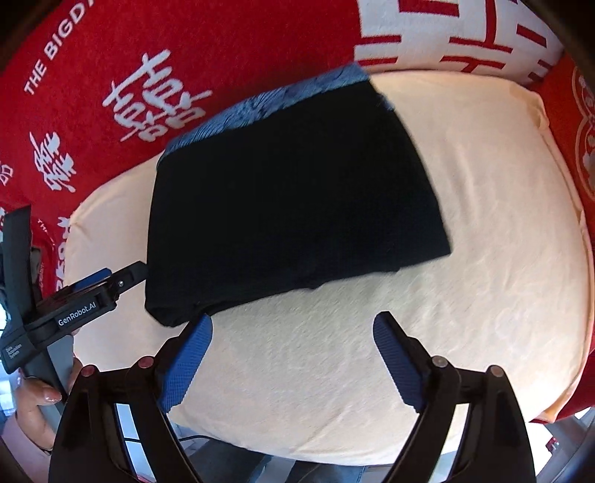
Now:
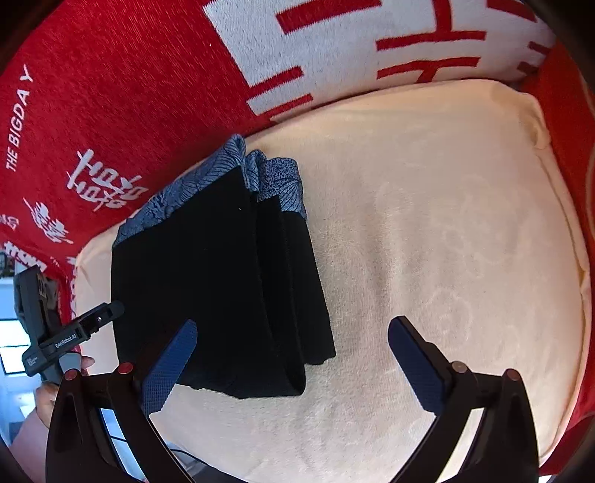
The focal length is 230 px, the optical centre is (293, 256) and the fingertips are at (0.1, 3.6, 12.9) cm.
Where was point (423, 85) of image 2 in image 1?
[465, 74]
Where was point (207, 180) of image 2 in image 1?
[334, 84]
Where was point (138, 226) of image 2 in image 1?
[217, 127]
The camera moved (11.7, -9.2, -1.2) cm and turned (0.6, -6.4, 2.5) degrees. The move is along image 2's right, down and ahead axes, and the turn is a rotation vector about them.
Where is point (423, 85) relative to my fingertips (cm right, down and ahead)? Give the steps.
Match in image 1: (465, 74)
Lens distortion: too large to triangulate
Depth ~ 15.9 cm
Right of the camera ~ 13.5 cm
Down from the camera ~ -17.8 cm
Offset = (right, down, depth) - fingertips = (13.5, -17.8, 15.9) - (0.1, 3.6, 12.9) = (13.4, -21.4, 3.0) cm
If I closed now, would that point be between the fingertips? no
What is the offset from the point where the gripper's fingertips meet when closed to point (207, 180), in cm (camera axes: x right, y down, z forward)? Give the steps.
Match in image 1: (334, 84)
Lens distortion: too large to triangulate
Depth ~ 17.3 cm
Right of the camera ~ -7.1 cm
Down from the camera ~ -6.3 cm
Offset = (right, down, depth) - fingertips = (-7.1, -6.3, 17.3) - (0.1, 3.6, 12.9) = (-7.2, -9.9, 4.4) cm
If I closed now, would that point be between the fingertips? no
